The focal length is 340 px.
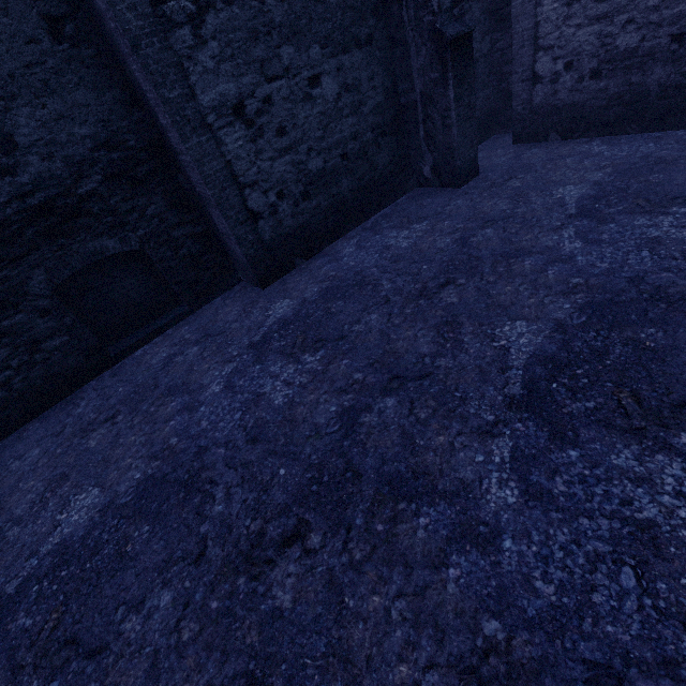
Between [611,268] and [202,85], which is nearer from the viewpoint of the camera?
[611,268]

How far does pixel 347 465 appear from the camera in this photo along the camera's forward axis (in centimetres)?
287

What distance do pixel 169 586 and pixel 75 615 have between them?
80 centimetres

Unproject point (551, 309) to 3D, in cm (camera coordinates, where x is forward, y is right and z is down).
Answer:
(348, 212, -34)

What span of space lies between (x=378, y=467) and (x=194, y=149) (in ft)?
15.4

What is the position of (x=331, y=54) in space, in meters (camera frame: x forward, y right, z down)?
(5.36, -0.18, -4.51)

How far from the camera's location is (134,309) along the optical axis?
5.84m

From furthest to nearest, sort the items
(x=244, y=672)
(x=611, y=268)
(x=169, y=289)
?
(x=169, y=289) > (x=611, y=268) > (x=244, y=672)

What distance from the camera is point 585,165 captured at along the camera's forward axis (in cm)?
565

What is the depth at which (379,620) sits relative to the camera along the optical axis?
2.04 metres

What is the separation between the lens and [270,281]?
5992mm

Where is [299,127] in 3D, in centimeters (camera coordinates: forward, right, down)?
(542, -69, -341)

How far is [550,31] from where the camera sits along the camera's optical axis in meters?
5.97

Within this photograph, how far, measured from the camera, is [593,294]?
3.46 metres

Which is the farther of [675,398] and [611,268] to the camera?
[611,268]

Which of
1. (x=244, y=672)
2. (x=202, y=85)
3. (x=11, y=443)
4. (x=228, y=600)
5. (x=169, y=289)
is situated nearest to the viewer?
(x=244, y=672)

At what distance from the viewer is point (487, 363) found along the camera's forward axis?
322cm

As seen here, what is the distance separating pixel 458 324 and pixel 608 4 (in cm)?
597

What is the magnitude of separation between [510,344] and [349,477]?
6.44 ft

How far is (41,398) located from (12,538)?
230 centimetres

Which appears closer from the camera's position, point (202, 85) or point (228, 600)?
point (228, 600)

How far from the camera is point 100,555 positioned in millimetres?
2975

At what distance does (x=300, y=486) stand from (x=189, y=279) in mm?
4441
